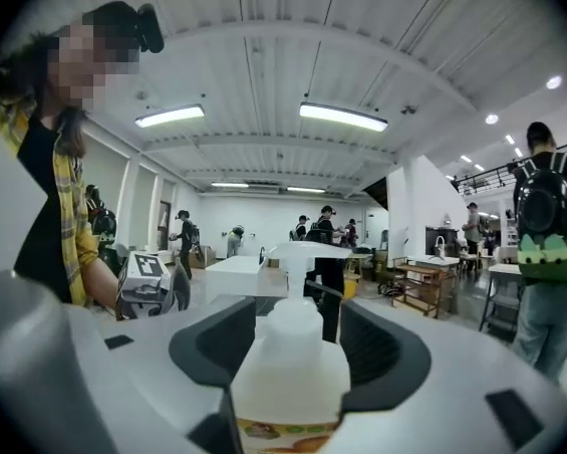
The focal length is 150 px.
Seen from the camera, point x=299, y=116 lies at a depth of 2.1 m.
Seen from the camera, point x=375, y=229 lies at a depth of 5.0 m.
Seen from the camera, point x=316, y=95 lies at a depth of 1.7 m.
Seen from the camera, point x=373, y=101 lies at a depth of 1.6 m.
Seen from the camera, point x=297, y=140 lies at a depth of 2.8 m.
